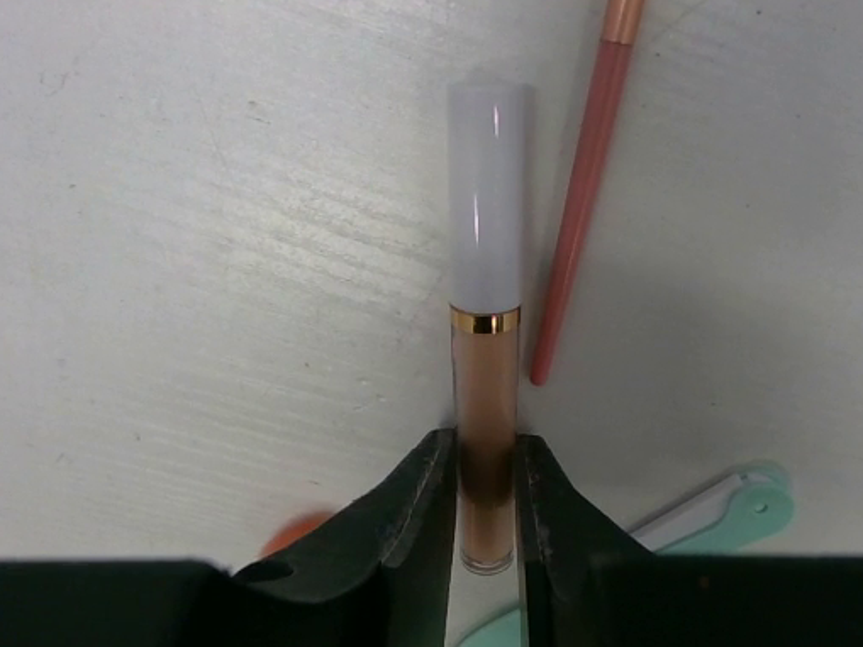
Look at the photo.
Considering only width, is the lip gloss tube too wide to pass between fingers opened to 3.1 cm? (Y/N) N
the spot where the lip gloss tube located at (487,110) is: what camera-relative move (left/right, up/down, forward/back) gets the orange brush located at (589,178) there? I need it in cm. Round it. left: 2, up: 1, back: 1
